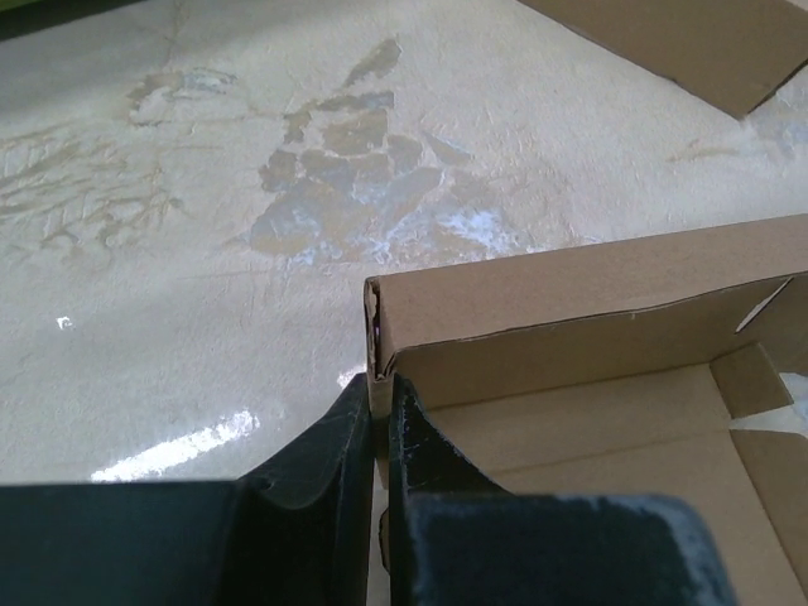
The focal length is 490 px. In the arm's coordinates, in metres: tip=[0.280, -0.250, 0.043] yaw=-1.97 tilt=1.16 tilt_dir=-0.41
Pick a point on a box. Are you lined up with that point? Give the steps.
Box: at (590, 369)
Spot straight below the gripper: (384, 388)
Offset right in the picture ≈ 0.071 m
Offset up in the picture ≈ 0.009 m
Picture right, in the arm's axes = (cos(yaw), sin(yaw)) = (cos(-1.97), sin(-1.97)) = (-0.389, -0.921)
Picture up, in the arm's axes = (-sin(yaw), cos(yaw)) = (0.921, -0.389)
Move = offset right * picture right + offset up * picture up = 0.071 * (-0.389, -0.921) + 0.009 * (0.921, -0.389) = (-0.019, -0.069) m
Target = tip + move = (0.280, -0.250) + (-0.019, -0.069) = (0.261, -0.319) m
Distance to move = sqrt((-0.019)^2 + (-0.069)^2) = 0.072 m
Lined up (within 0.02 m)? 0.072 >= 0.02, so no
